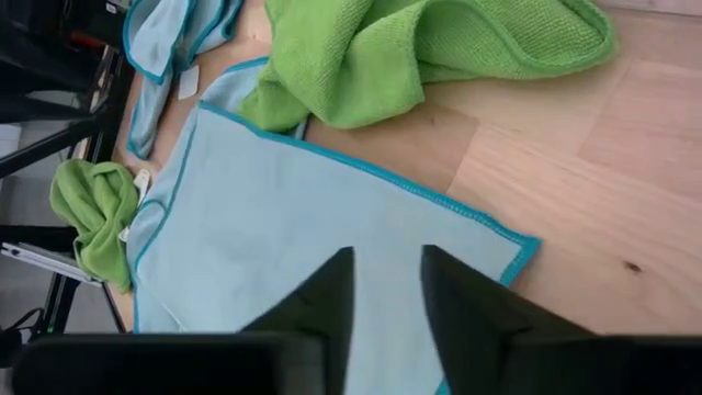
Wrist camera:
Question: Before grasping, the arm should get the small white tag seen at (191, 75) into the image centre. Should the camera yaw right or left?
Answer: left

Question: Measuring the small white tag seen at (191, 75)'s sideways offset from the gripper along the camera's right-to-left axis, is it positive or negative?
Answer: positive

